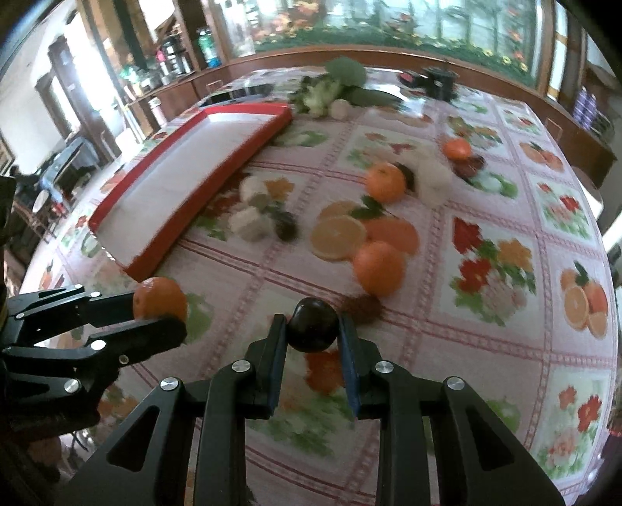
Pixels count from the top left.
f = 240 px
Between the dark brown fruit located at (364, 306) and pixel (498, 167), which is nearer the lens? the dark brown fruit located at (364, 306)
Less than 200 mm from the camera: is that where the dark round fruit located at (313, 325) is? yes
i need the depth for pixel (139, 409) about 5.0 cm
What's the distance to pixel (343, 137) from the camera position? about 27.2 cm
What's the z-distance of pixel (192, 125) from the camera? about 35.0 cm
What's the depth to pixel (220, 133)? about 33.1 cm
